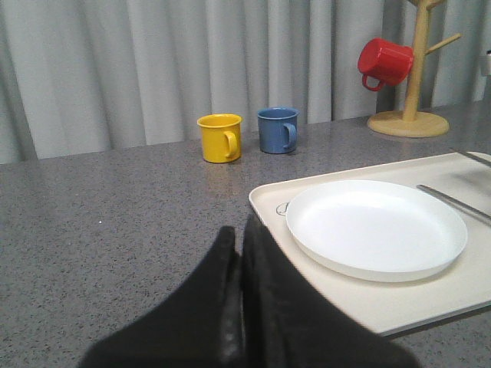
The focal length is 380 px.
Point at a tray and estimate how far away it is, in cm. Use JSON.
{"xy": [369, 307], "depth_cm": 31.7}
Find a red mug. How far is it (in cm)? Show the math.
Pixel: (383, 64)
Edges: (358, 59), (408, 74)
Size in the image = sqrt((408 - 358)**2 + (74 - 59)**2) = 52 px
Physical size ~ 9.5 cm
Depth = focal length * physical size / size in the image = 380 * 9.5 / 52 = 69.4 cm
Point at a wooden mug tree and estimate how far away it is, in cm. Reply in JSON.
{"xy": [411, 100], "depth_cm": 74.4}
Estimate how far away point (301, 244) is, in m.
0.381
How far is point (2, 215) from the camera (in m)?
0.510
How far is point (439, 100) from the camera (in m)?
0.886
